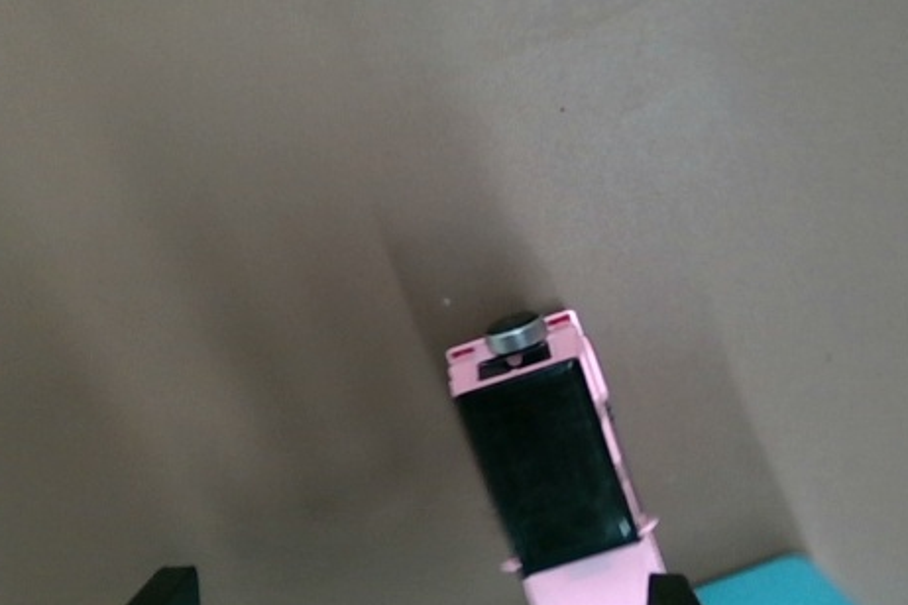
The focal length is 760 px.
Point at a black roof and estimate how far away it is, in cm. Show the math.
Pixel: (547, 470)
Edges: (488, 488), (609, 447)
Size in the image = sqrt((609 - 488)^2 + (488 - 447)^2) = 128 px
True size: about 4.2 cm
Distance from the camera = focal length * true size / size in the image = 760 * 4.2 / 128 = 24.9 cm
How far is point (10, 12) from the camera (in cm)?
26.9
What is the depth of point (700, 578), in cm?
30.9
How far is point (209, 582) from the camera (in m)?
0.315
